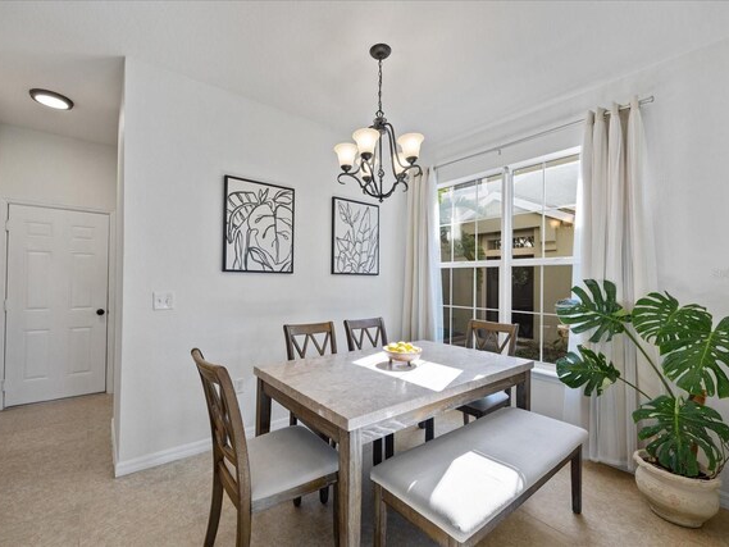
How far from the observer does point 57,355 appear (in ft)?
11.3

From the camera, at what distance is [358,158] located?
2.32 metres

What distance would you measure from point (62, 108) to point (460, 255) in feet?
12.4

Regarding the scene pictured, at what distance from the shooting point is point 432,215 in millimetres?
3712

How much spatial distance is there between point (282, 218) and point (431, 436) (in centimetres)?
204

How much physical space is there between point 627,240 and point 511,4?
1650 millimetres

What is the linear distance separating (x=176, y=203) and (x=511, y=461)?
252 cm

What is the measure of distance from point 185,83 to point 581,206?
302 centimetres

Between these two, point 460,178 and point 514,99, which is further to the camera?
point 460,178

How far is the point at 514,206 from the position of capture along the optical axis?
3.25 metres

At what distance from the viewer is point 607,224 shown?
98.3 inches

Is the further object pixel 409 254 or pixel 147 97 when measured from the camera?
pixel 409 254

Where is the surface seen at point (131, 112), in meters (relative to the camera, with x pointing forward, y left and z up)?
(2.28, 1.54, 1.06)

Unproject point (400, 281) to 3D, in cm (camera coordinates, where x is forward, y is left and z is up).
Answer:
(395, -39, -8)

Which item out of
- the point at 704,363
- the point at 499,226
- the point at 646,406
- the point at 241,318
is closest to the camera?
the point at 704,363

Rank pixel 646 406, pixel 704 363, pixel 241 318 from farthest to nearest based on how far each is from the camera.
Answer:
1. pixel 241 318
2. pixel 646 406
3. pixel 704 363

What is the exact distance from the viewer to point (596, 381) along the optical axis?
2258mm

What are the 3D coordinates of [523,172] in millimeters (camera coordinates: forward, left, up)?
(3187, -1394, 893)

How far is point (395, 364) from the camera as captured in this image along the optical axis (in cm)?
209

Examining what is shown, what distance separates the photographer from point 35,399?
334 cm

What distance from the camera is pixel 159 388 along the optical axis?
238 cm

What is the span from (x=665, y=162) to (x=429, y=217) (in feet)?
6.08
